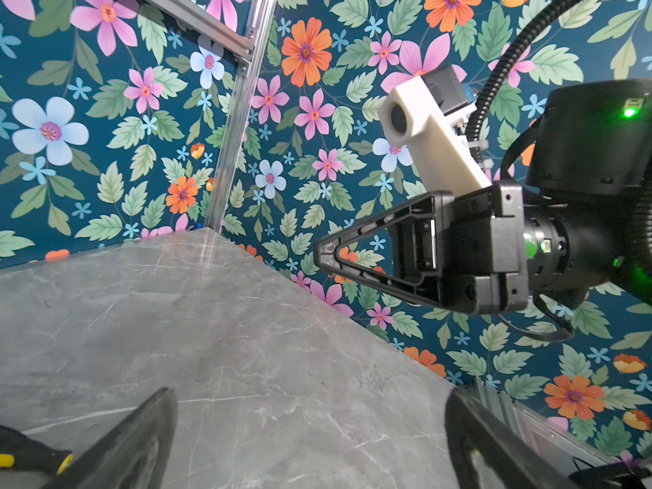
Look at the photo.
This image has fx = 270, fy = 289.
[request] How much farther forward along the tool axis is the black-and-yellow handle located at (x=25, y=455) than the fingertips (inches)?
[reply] 2.8
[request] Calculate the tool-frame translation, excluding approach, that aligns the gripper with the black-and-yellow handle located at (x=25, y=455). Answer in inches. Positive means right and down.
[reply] (-9.3, 6.2)
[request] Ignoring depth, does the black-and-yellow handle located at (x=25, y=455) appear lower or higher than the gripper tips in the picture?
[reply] lower
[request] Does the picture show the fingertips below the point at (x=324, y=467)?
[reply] no
